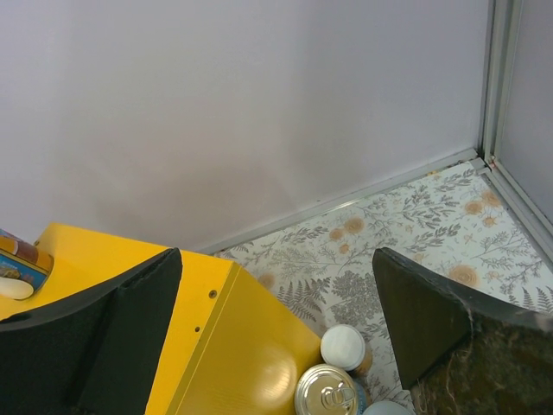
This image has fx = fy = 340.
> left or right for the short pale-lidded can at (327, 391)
right
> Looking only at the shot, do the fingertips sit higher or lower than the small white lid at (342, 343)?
higher
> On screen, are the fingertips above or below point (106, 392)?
above
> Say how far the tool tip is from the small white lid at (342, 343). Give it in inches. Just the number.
16.0
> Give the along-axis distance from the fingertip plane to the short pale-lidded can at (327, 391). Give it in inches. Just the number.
0.9
